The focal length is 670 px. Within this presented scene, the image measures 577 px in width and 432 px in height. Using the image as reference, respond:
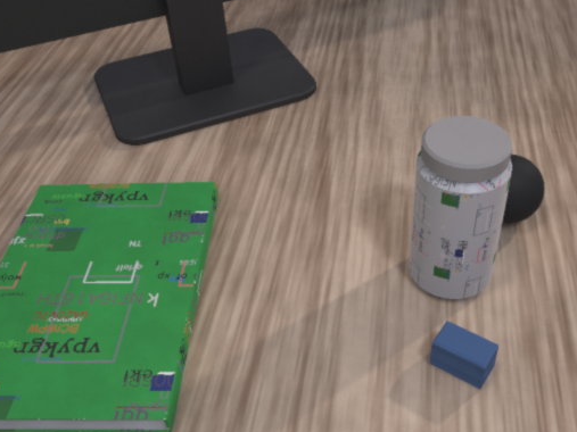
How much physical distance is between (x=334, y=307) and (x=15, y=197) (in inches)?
12.69

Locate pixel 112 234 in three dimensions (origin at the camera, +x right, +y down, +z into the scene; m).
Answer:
(-0.144, 0.015, 0.553)

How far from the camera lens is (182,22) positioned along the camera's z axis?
66.5cm

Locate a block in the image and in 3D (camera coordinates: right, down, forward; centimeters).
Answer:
(463, 354), at (11.3, 8.9, 43.1)

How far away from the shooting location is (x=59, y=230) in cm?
56.2

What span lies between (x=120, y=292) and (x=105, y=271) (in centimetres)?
2.8

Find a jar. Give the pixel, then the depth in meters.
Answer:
[459,205], 0.431 meters

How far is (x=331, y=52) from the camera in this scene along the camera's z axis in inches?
30.95

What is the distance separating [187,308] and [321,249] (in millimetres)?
122

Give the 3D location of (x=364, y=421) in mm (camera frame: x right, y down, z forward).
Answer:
(49, 131, 430)

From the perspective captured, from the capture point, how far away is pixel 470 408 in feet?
1.415

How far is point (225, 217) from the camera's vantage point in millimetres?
583

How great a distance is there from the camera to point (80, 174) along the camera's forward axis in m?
0.643

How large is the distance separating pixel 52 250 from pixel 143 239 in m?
0.073

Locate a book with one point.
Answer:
[84,315]

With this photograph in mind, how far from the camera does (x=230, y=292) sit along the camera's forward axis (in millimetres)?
519

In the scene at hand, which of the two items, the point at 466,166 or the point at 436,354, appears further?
the point at 436,354

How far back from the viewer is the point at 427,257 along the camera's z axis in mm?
476
